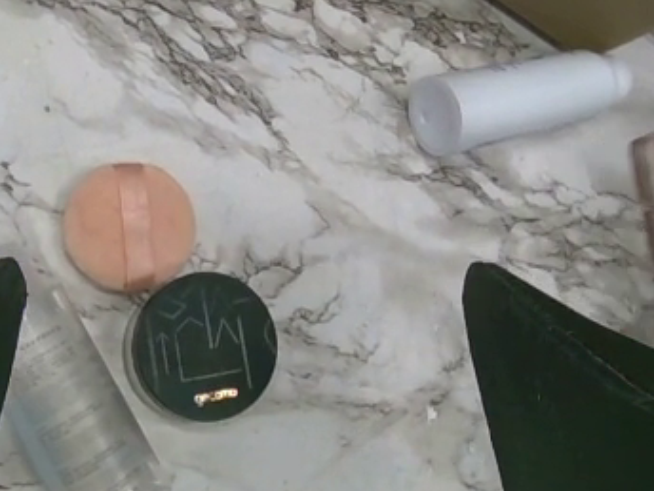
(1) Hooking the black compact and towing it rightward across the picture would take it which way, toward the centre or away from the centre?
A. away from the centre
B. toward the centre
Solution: B
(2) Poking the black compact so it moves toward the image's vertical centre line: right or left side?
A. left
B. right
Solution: A
